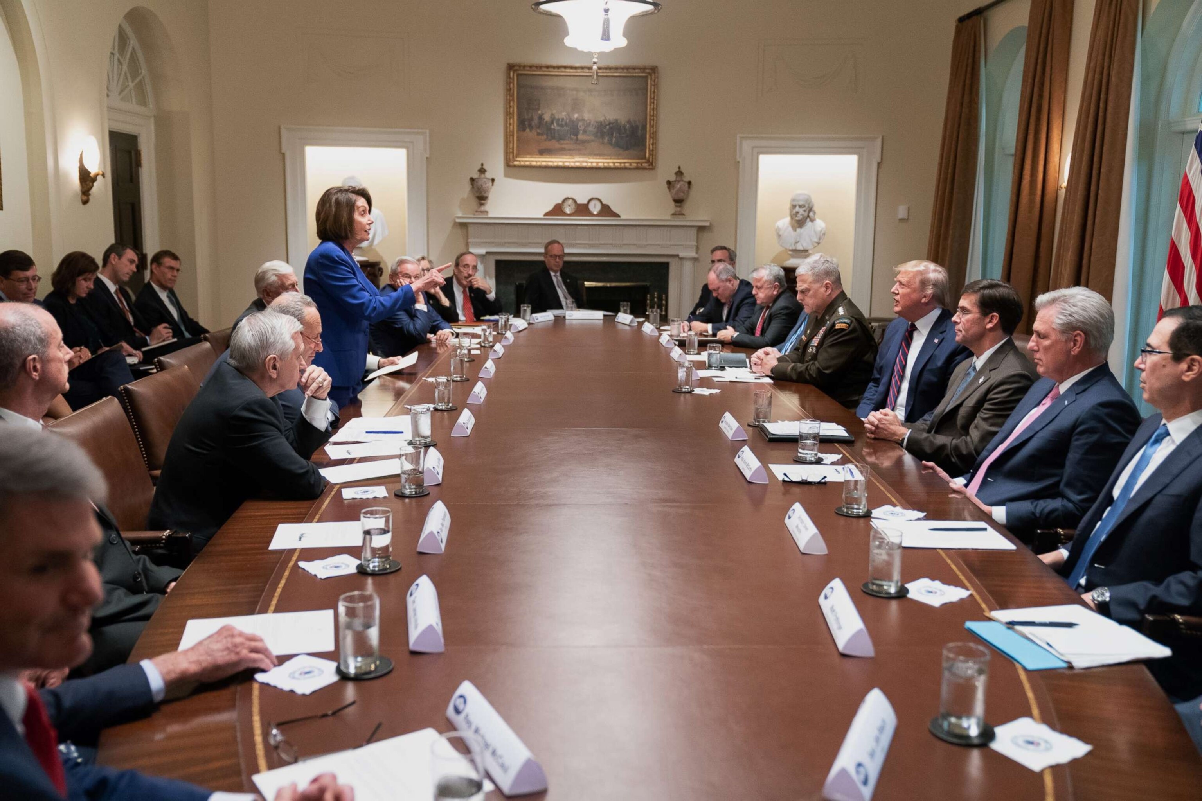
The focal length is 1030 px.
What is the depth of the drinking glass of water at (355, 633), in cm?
169.5
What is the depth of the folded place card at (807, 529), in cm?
233.4
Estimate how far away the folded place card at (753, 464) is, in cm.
301.0
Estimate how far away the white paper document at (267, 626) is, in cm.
187.9
